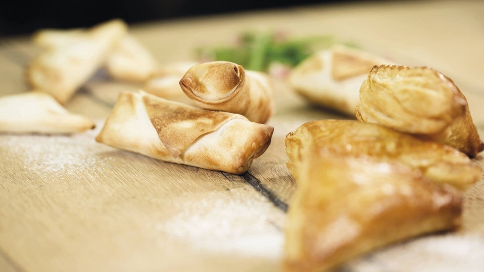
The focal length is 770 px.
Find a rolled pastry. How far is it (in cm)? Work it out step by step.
Location: (184, 133)
Opposite edges: (106, 120), (266, 147)
Size in the image = √((266 − 106)² + (147 − 120)²) = 162 px
Actual size ≈ 9.2 cm
Depth = focal length × actual size / size in the image = 770 × 9.2 / 162 = 43.7 cm
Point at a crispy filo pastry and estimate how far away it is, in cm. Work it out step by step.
Location: (383, 150)
Opposite edges: (288, 134), (480, 169)
Size in the image = √((480 − 288)² + (169 − 134)²) = 195 px
Actual size ≈ 9.8 cm
Depth = focal length × actual size / size in the image = 770 × 9.8 / 195 = 38.7 cm
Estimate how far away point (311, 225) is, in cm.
33.8
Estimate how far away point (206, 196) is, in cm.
41.5
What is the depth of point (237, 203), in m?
0.41
